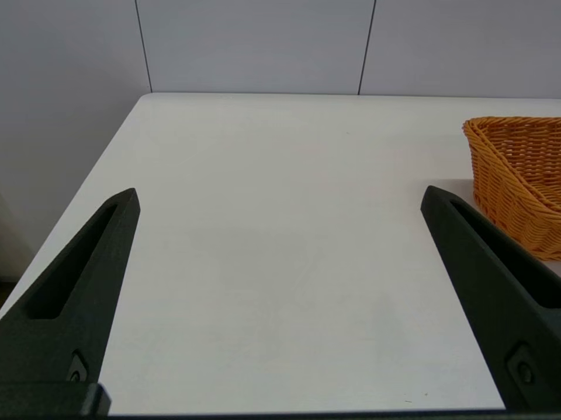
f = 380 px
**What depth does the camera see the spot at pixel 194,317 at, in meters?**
0.328 m

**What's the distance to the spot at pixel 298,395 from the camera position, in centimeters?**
28.3 cm

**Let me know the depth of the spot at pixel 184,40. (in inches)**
24.6 in

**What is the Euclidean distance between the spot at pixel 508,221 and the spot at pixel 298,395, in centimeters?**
27.6 cm

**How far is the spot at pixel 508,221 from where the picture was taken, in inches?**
15.6 in

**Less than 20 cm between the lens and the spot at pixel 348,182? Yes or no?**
no

